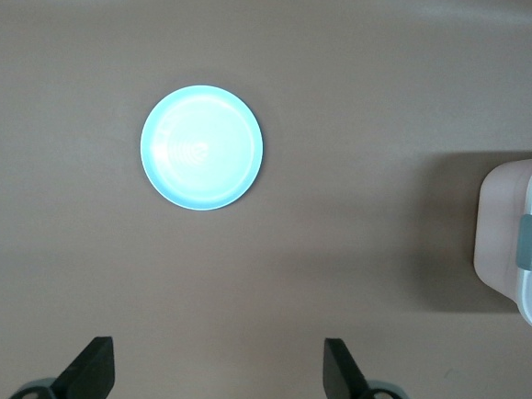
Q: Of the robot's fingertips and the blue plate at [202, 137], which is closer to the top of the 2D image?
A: the blue plate at [202, 137]
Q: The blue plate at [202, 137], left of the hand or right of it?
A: left
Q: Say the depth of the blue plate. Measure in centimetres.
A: 54.6
